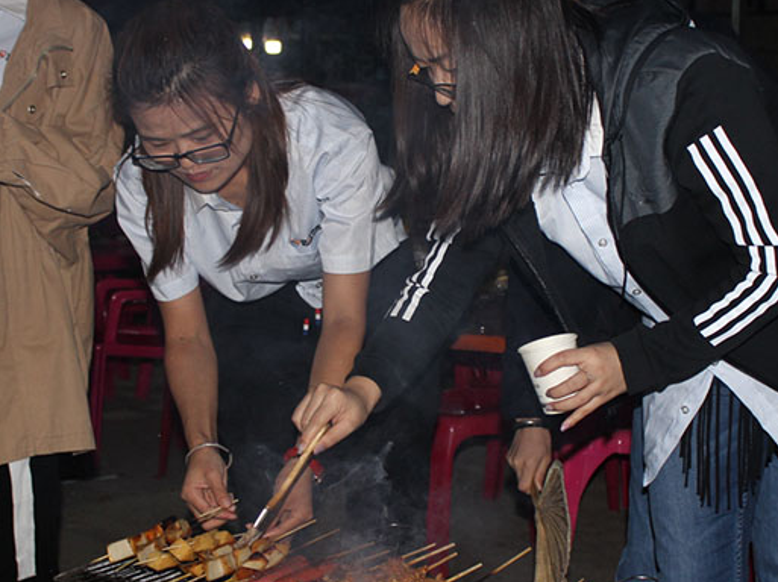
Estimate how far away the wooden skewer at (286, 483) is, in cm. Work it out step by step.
Opposite edges: (326, 427), (245, 546)
True size: about 35.0 cm
Apparent size = sqrt((326 - 245)^2 + (546 - 427)^2) = 144 px
Focal length: about 1090 px
Distance from the camera = focal length * true size / apparent size = 1090 * 35.0 / 144 = 264.9 cm
